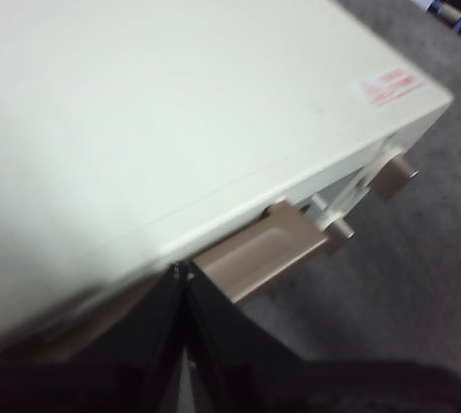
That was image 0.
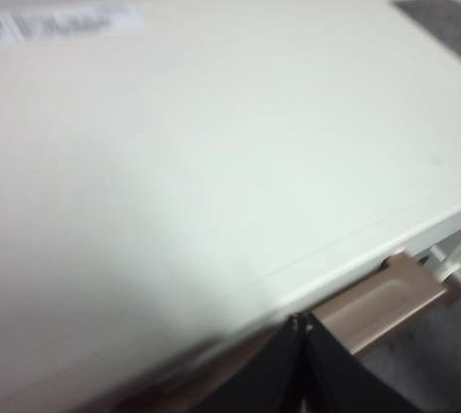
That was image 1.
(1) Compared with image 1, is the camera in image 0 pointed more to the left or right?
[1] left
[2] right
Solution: [2] right
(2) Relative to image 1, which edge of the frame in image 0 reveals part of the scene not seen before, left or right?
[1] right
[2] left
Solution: [1] right
